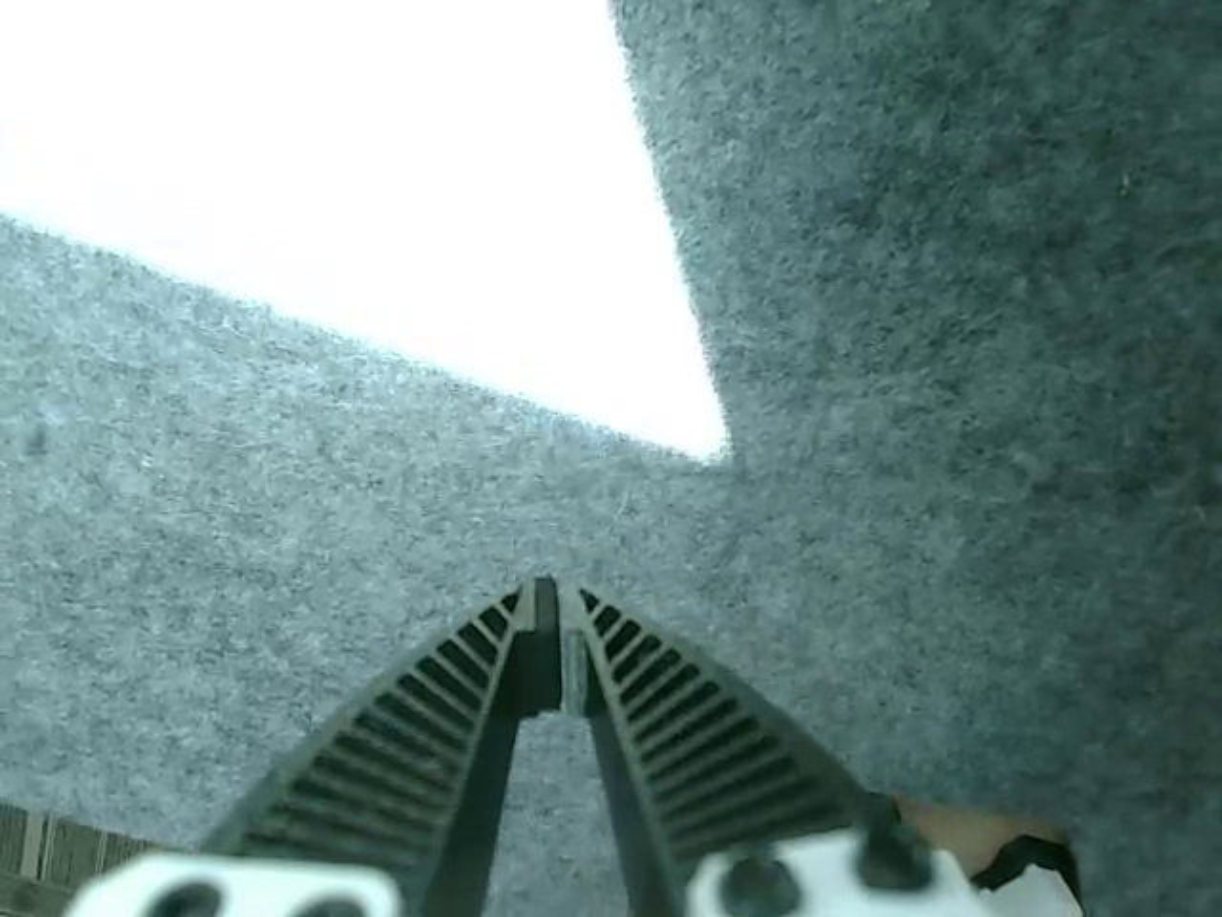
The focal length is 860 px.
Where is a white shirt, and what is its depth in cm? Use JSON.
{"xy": [384, 213], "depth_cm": 19.7}
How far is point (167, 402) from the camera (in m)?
0.214
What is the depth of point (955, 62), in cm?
18.2
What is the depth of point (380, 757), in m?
0.092
